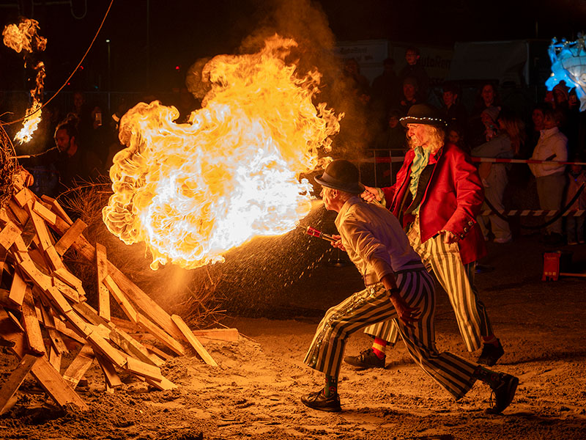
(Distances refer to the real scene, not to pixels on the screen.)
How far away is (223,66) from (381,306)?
3.56 m

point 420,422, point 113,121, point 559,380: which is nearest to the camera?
point 420,422

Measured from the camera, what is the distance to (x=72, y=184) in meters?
11.7

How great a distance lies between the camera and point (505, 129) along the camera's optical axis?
11.0m

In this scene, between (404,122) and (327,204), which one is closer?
(327,204)

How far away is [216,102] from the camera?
21.1 ft

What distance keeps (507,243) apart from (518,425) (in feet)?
24.9

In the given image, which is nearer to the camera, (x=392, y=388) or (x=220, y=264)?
(x=392, y=388)

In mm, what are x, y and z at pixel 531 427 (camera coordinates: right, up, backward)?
(1448, -1257, -4418)

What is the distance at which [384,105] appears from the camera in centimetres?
1179

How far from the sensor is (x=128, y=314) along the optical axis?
597 centimetres

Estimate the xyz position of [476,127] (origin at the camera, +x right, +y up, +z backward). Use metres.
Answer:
(2.91, 1.46, -11.52)

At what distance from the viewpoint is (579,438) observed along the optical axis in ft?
13.7

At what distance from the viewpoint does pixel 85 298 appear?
18.3 feet

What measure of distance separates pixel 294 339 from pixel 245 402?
5.98 feet

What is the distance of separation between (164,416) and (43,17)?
14913 mm

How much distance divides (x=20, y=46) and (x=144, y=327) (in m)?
4.05

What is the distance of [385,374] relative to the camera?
226 inches

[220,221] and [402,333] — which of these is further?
[220,221]

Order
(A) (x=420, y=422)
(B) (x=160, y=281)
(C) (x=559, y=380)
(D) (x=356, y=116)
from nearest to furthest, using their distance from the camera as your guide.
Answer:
(A) (x=420, y=422), (C) (x=559, y=380), (B) (x=160, y=281), (D) (x=356, y=116)

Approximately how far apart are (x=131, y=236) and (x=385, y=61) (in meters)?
7.26

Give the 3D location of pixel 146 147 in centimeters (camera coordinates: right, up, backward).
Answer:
(-123, 61, -611)

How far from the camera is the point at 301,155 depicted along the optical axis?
259 inches
